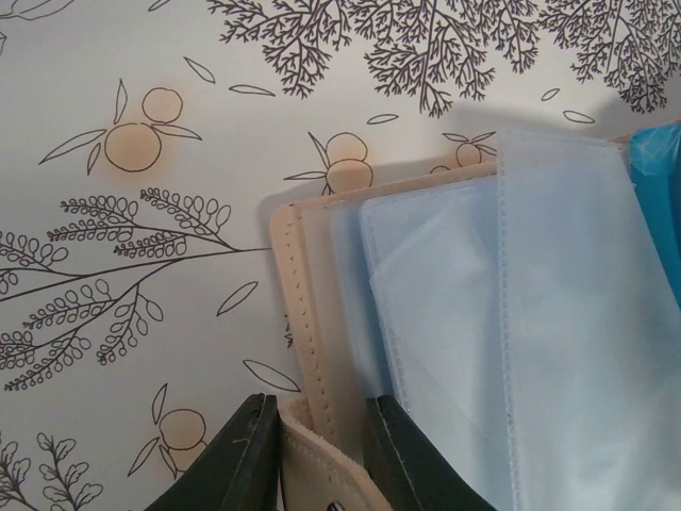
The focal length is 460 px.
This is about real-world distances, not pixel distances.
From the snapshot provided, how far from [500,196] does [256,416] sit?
2.67 inches

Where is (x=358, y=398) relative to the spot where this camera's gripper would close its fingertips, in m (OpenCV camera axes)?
(0.008, -0.003, 0.006)

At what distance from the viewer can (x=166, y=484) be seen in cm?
9.4

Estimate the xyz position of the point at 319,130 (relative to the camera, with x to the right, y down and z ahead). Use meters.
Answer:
(-0.005, -0.028, 0.104)

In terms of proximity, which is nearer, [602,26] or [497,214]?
[497,214]

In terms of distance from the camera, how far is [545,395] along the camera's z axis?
0.104 m

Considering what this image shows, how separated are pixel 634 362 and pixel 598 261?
0.083ft

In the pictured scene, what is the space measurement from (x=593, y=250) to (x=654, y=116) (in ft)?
0.160

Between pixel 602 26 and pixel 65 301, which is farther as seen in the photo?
pixel 602 26

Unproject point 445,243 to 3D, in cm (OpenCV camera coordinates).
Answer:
(2.2, -0.3, 10.0)

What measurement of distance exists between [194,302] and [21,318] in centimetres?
3.4

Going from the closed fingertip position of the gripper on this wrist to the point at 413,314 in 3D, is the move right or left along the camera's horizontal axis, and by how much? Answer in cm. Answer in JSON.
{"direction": "right", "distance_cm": 1.9}

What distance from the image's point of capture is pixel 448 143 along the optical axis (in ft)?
0.367

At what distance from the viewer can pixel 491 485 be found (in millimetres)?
102

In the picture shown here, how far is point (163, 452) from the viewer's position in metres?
0.094

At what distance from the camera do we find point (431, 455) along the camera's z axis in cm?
6.7

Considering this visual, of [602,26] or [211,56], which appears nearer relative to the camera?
[211,56]

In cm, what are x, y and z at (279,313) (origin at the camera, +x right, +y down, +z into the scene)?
(-1.4, 1.3, 10.1)

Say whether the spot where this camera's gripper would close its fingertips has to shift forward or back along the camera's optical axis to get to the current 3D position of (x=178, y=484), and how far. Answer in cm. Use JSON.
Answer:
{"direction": "back", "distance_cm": 3.7}

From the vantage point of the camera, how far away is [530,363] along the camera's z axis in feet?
0.338

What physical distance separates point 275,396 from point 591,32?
0.395 feet

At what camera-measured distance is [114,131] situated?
3.70 inches

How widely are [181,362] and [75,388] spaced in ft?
0.071

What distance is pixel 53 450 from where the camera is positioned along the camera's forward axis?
0.089 m

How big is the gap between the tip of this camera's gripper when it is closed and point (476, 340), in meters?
0.037
